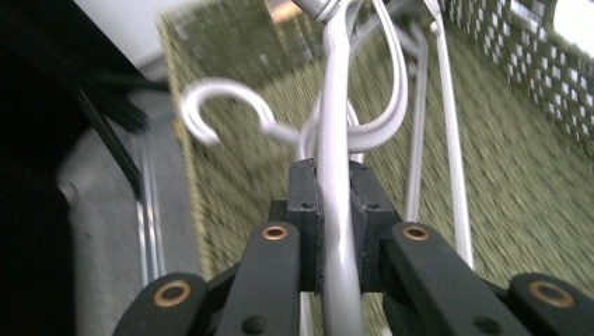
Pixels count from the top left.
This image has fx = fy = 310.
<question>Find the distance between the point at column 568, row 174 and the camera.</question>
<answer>224 millimetres</answer>
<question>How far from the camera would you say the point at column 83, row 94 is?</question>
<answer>1047 millimetres</answer>
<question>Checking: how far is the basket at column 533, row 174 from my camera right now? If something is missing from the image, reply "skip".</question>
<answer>231 millimetres</answer>
